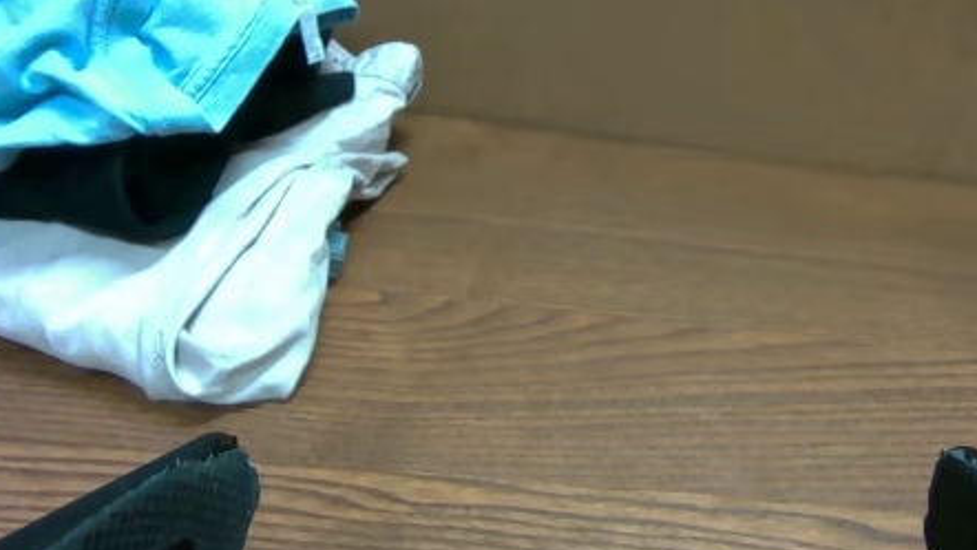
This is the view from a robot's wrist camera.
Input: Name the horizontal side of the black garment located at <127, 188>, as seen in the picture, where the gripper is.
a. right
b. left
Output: a. right
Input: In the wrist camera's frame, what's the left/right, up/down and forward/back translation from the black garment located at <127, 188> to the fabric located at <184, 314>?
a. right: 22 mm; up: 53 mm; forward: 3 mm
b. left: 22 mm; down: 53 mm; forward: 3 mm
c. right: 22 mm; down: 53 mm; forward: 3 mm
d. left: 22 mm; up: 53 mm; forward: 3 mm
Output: c. right: 22 mm; down: 53 mm; forward: 3 mm
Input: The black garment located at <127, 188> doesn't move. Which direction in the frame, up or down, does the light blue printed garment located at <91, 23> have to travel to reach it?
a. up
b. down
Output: b. down
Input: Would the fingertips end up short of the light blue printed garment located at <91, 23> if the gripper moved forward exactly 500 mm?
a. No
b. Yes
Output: a. No
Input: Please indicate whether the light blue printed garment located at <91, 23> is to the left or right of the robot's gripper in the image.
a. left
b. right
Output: a. left
